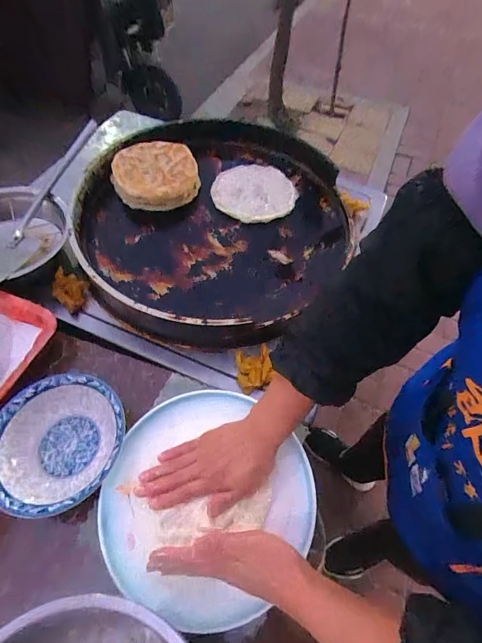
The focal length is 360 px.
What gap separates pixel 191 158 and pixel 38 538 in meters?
0.719

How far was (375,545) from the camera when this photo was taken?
1057 millimetres

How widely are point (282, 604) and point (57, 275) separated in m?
0.593

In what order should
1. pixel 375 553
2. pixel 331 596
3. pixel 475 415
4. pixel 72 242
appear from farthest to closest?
pixel 375 553 → pixel 72 242 → pixel 331 596 → pixel 475 415

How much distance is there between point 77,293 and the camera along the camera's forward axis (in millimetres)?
650

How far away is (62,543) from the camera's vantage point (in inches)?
17.05

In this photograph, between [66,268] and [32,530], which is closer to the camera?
[32,530]

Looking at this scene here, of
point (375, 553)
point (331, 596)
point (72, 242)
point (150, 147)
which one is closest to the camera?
point (331, 596)

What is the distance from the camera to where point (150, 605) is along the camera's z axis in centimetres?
37.7

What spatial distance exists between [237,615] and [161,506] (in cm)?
13.8

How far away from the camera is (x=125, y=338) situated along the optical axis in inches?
24.38

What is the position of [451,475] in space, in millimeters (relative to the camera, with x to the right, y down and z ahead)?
(241, 177, 409)

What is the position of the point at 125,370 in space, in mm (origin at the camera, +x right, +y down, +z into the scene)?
(-179, 77, 556)

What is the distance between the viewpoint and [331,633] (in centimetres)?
28.1

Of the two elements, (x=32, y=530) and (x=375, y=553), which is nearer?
(x=32, y=530)

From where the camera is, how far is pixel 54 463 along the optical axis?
1.579 feet

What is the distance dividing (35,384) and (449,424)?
0.534 metres

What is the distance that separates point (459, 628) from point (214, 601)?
0.238m

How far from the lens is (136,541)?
41.0 cm

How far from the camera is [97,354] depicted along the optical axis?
0.571 metres

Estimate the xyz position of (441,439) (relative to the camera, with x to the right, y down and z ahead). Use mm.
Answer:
(241, 141, 429)

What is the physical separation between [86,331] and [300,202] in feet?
1.657

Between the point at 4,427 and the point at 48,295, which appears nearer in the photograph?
the point at 4,427
